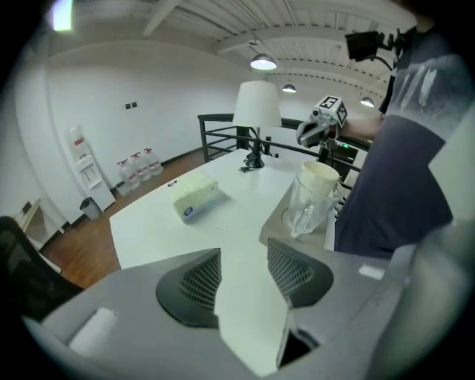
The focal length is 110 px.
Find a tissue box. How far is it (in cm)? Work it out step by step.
Position in the image: (191, 193)
Edges: (173, 203), (217, 181)
Size in pixels = √((217 − 173)² + (203 − 181)²) = 49 px
True size ≈ 12.6 cm
Distance = focal length × true size / size in pixels = 110 × 12.6 / 49 = 28.3 cm
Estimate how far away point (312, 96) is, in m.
2.855
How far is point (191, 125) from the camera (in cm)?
227.3
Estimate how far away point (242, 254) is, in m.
0.221
